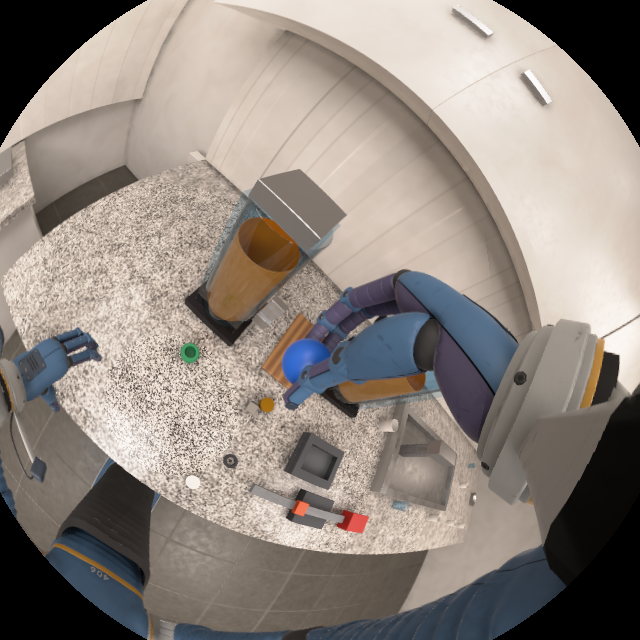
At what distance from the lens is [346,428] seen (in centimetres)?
102.9

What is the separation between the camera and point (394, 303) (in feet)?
0.505

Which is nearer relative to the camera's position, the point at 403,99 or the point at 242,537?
the point at 403,99

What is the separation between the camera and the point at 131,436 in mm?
458

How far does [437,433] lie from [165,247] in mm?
2354

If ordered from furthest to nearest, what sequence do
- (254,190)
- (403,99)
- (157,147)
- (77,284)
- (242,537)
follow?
(157,147), (242,537), (403,99), (77,284), (254,190)

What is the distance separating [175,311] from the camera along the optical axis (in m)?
0.720

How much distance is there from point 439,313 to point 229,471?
2.850 feet

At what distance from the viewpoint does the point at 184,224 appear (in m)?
0.849

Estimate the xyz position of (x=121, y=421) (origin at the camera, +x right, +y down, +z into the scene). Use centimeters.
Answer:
(-65.5, 33.5, 45.5)

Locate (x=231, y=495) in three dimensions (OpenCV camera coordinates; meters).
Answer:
(-0.328, 0.651, 0.582)

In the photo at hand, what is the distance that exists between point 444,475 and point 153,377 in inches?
92.47

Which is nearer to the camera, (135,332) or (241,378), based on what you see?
(135,332)

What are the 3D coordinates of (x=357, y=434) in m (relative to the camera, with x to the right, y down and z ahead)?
(0.202, 0.616, 1.058)

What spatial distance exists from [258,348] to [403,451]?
1.124 m

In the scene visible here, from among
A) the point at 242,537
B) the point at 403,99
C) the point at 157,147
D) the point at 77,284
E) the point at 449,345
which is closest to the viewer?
the point at 449,345

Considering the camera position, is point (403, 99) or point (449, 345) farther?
point (403, 99)

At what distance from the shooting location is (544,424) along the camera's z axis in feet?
0.067

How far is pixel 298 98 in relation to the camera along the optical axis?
25.68 inches

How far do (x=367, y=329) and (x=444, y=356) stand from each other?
1.69 inches

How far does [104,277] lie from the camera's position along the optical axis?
54.5 centimetres

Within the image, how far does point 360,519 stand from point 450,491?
1.414 metres

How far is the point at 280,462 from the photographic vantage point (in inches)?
29.85
